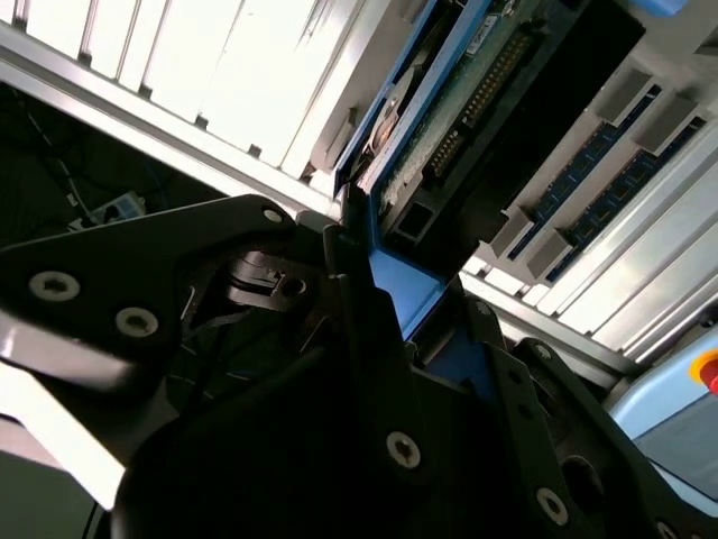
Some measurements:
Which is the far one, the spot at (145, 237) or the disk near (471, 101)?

the disk near (471, 101)

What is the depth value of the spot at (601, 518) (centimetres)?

8.4 centimetres

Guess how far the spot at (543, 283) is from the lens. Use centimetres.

32.7 centimetres

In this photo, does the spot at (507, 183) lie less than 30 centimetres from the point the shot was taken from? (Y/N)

Y

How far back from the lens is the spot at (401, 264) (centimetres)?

12.6 centimetres

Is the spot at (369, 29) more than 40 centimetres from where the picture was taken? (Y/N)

N

